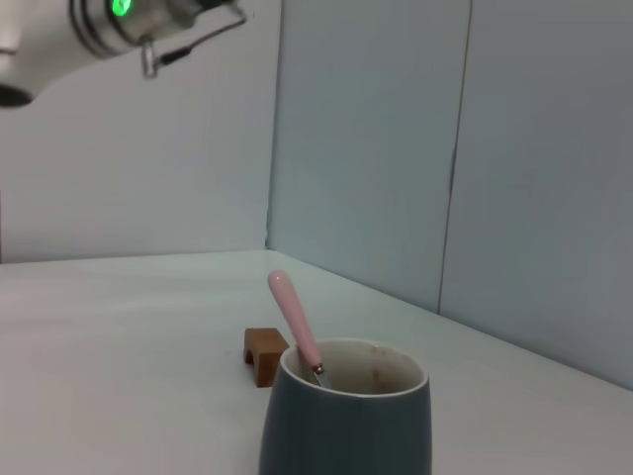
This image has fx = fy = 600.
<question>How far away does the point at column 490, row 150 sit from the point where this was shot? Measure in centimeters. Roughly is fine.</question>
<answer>approximately 66cm</answer>
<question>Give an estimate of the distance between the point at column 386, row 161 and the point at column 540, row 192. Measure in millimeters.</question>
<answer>approximately 232mm</answer>
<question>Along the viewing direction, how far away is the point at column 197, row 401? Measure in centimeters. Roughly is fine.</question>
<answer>approximately 45cm</answer>
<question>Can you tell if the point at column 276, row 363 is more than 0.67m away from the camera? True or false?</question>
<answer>false</answer>
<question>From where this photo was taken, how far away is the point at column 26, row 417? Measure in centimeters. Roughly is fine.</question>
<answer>approximately 41cm</answer>
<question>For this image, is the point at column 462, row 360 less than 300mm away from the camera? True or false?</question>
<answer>false</answer>
